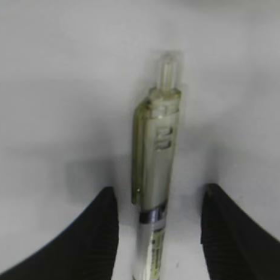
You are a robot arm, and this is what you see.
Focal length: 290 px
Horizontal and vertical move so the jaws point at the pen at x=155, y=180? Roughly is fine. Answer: 1mm left / 14mm up
